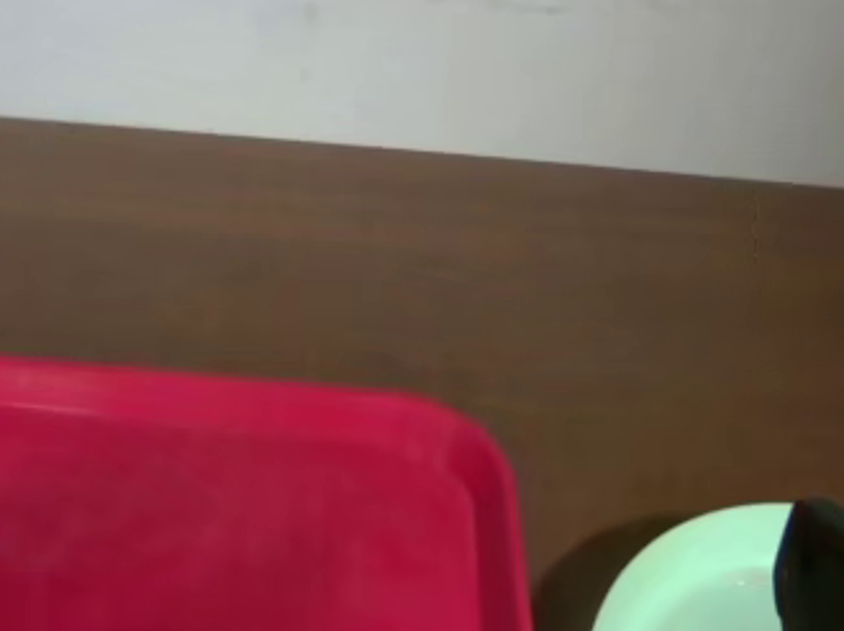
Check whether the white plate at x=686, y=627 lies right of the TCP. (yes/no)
Yes
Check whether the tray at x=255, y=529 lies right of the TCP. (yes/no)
No
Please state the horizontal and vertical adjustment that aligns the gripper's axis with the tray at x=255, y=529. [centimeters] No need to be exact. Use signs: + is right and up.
[-4, -15]
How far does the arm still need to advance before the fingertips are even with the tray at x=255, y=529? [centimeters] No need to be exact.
16
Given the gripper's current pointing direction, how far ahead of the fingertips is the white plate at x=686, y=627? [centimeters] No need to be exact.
12
